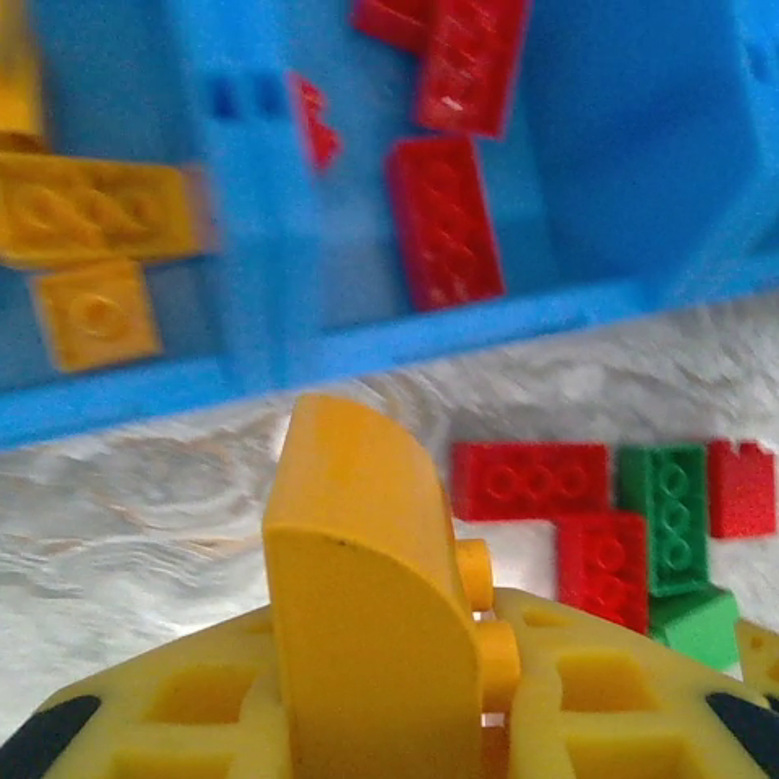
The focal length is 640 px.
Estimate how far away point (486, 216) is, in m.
0.25
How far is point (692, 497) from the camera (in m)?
0.28
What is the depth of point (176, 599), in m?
0.24
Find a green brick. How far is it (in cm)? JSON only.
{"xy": [662, 479], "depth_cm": 27.8}
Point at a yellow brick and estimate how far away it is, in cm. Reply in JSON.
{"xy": [93, 307], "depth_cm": 21.1}
